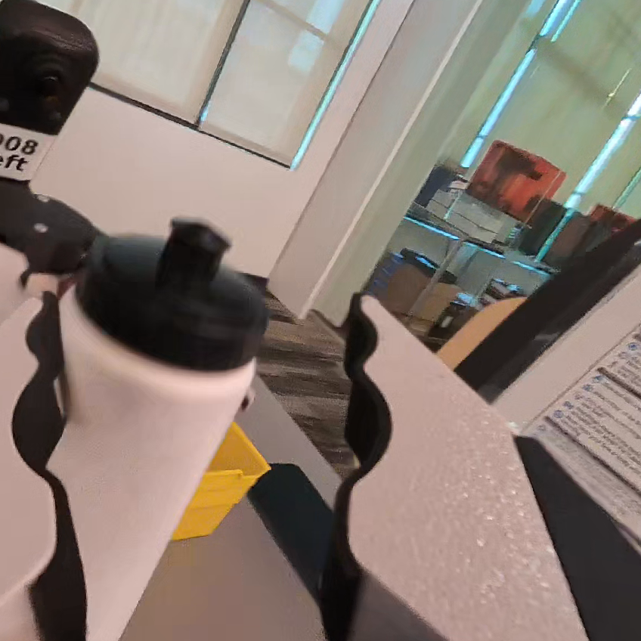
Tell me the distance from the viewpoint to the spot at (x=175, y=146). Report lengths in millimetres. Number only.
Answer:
3166
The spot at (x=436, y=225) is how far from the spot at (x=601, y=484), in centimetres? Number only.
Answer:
373.3
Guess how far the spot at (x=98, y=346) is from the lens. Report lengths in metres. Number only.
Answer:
0.177
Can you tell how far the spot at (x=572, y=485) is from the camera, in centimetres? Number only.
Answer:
8.9
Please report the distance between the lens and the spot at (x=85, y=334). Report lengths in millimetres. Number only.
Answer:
178
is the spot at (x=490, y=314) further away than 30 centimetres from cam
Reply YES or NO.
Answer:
YES
